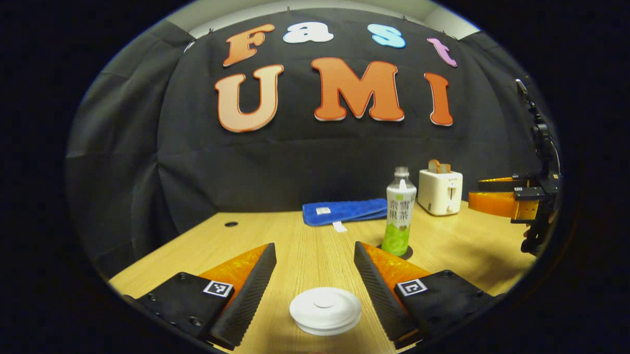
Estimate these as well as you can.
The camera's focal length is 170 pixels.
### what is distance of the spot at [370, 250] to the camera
12.3 centimeters

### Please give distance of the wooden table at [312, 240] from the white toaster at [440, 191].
45.7 centimeters

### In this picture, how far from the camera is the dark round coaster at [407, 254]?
30.2 centimeters

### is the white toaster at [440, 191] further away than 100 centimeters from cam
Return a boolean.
false

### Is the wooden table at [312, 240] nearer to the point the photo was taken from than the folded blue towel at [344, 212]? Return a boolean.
true

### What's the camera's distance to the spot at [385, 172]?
62.2 centimeters

